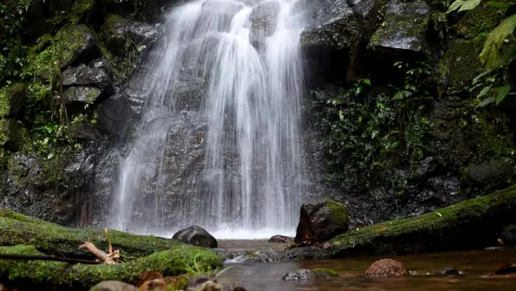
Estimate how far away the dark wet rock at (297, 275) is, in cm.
352.7
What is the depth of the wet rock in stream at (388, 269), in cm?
347.1
